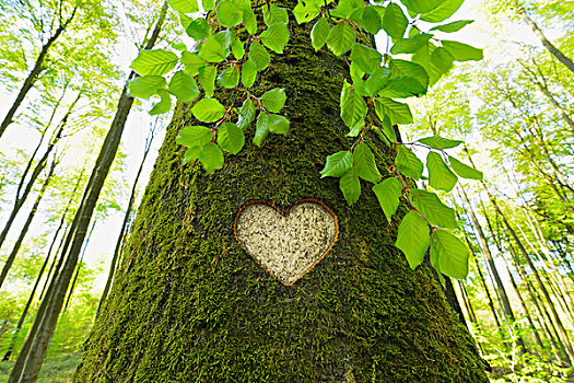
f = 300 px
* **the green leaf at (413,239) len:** 8cm
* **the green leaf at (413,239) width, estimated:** 4cm
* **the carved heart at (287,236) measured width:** 16cm
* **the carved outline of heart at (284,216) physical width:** 17cm
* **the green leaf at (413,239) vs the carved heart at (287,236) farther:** the carved heart
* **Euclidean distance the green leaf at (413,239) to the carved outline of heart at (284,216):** 20cm
